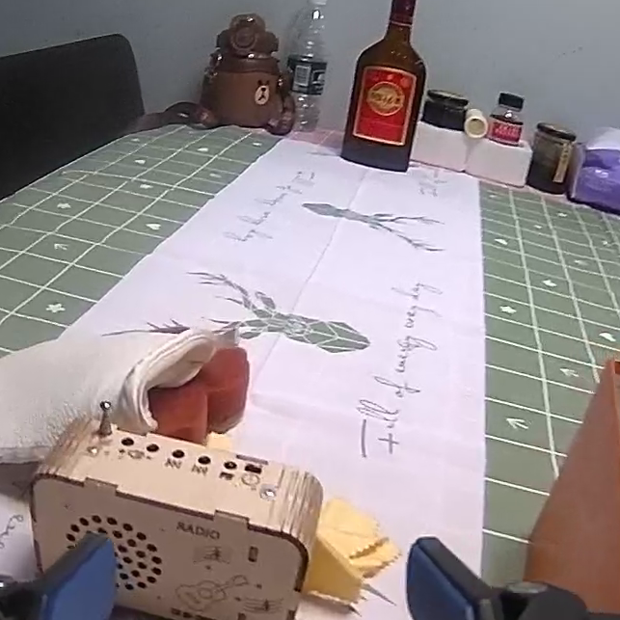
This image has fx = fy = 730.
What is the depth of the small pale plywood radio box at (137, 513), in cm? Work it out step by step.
True size ≈ 11.1 cm
Edges: (35, 480), (306, 569)
Apparent size = √((306 − 35)² + (569 − 480)²) = 285 px
Distance = focal length × true size / apparent size = 730 × 11.1 / 285 = 28.4 cm
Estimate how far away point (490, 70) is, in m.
1.01
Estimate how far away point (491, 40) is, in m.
0.99
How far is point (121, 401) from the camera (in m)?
0.33
